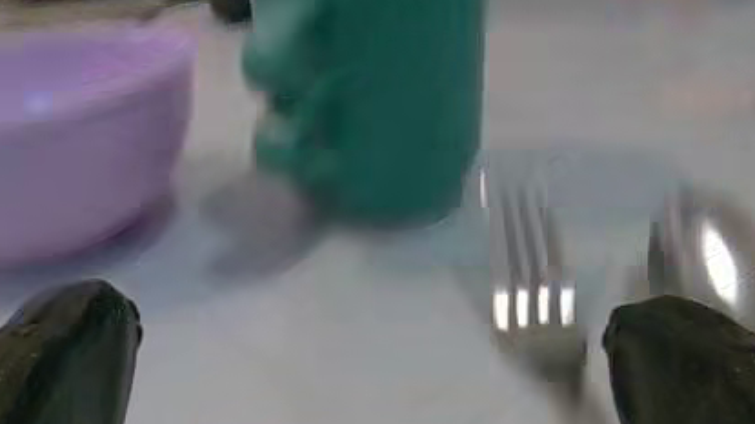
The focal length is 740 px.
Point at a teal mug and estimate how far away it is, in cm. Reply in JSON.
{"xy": [372, 68], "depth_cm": 21.5}
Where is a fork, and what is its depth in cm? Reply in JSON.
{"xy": [530, 295], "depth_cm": 18.9}
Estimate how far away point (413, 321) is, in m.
0.21
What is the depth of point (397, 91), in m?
0.22
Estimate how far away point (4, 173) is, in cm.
21.5
